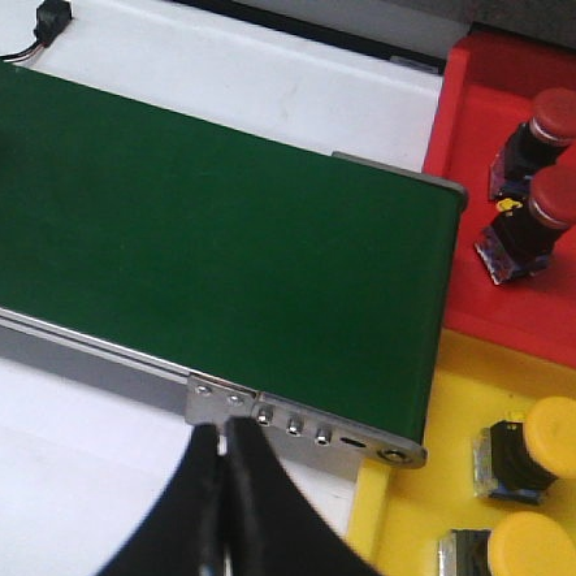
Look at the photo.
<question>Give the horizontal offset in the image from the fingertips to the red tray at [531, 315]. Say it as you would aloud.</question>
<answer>Nineteen centimetres to the right.</answer>
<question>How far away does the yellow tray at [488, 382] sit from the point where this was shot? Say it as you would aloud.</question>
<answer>Thirty-seven centimetres.</answer>
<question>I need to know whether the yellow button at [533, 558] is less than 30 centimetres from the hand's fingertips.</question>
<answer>Yep.</answer>
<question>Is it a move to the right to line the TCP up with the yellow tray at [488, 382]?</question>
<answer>Yep.</answer>
